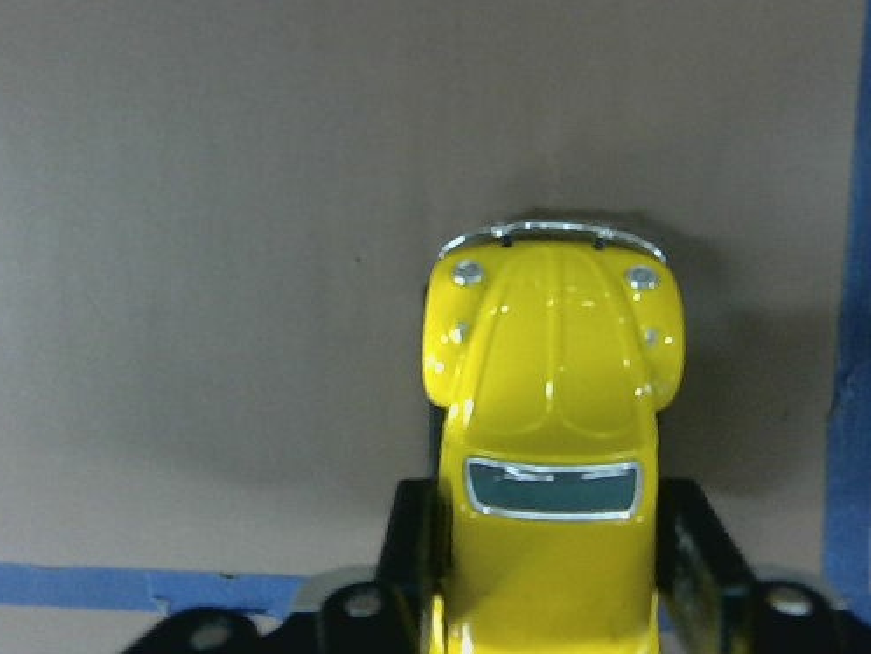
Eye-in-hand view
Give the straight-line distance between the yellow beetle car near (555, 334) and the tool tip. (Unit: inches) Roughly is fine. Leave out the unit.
2
